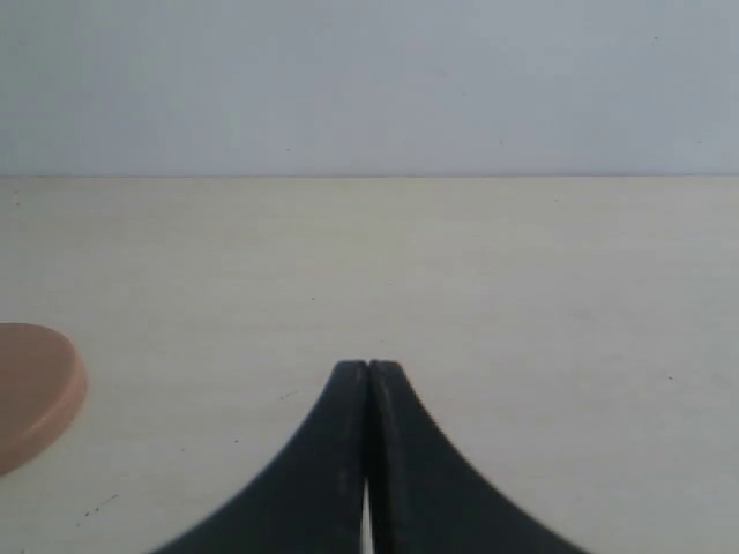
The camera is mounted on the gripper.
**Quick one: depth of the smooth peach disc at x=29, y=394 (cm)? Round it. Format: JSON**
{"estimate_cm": 35}

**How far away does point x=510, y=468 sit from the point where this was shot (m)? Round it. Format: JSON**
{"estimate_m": 0.32}

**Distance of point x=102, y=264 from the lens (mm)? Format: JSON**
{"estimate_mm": 501}

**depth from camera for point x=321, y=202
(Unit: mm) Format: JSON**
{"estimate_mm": 621}

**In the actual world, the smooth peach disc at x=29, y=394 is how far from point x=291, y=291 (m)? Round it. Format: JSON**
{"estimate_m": 0.20}

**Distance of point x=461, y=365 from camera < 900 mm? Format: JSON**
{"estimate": true}

